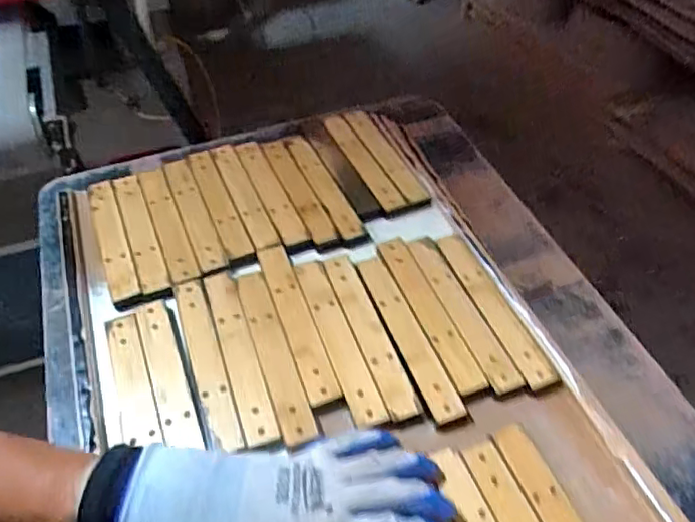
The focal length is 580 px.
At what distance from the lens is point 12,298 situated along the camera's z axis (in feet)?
4.488

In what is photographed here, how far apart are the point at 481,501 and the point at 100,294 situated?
40.7 cm

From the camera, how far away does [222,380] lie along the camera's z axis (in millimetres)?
503

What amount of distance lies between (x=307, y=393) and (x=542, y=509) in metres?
0.202

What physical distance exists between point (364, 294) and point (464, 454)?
0.587 ft

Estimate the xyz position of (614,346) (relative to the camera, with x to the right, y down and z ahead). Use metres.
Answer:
(0.290, 0.093, 0.630)

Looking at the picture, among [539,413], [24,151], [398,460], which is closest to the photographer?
[398,460]

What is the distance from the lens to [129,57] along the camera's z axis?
131.9cm

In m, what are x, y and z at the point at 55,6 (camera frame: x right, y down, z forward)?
(-0.635, -0.553, 1.262)

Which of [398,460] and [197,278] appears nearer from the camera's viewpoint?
[398,460]

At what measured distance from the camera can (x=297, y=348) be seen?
1.710 ft

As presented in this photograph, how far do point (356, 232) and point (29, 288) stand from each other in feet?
3.507

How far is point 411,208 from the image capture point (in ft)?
2.138

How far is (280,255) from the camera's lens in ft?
1.974

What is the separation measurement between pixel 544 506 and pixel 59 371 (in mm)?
526

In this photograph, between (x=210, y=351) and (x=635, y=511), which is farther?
(x=210, y=351)

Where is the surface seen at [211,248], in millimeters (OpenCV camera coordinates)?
(-145, -13, 616)

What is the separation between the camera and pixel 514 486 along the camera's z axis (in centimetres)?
43.7

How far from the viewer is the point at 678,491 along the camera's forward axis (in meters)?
0.518

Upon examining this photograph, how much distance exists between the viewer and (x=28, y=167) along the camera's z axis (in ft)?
3.368

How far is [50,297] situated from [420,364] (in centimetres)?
48.4

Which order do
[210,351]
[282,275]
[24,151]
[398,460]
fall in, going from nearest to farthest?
[398,460] < [210,351] < [282,275] < [24,151]

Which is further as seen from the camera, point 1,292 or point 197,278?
point 1,292
